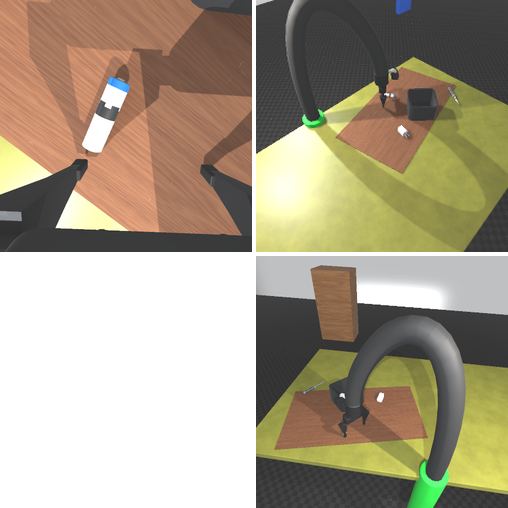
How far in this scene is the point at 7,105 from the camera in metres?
0.131

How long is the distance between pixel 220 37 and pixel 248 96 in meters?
0.044

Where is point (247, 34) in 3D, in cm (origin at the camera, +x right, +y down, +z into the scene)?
(7.9, -6.0, 11.2)

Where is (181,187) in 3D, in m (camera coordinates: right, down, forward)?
(0.043, 0.047, 0.134)

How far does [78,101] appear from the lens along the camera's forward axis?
0.127m

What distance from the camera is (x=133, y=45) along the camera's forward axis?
0.387ft

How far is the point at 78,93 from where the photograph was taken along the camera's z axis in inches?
4.96

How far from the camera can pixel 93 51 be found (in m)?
0.120

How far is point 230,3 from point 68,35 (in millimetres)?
101

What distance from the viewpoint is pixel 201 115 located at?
0.123 meters

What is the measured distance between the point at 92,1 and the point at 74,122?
0.264 ft

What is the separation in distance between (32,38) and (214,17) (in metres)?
0.121

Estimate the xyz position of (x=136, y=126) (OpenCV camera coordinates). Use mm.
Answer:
(7, 0, 128)

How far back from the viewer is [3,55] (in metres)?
0.125

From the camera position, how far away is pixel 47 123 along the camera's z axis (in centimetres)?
13.1

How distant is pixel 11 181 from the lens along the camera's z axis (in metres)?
0.145

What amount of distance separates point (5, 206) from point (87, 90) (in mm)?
85
